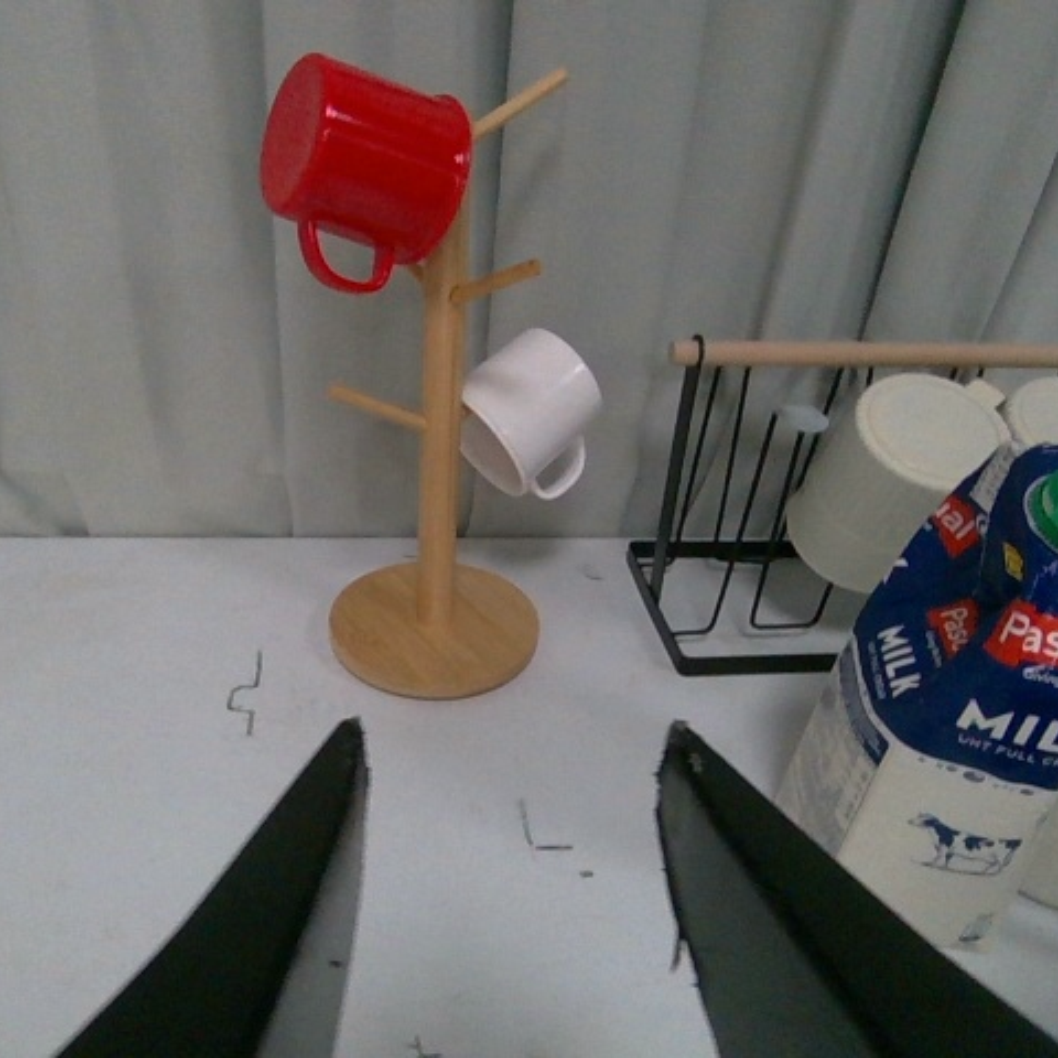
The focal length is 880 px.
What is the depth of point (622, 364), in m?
0.549
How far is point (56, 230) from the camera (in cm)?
48.4
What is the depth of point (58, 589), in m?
0.575
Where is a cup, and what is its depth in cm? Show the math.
Location: (364, 155)
Opposite edges: (325, 282), (389, 83)
Apparent size = √((389 − 325)² + (282 − 83)²) = 209 px
Real size ≈ 8.4 cm
Depth = focal length × real size / apparent size = 880 × 8.4 / 209 = 35.4 cm
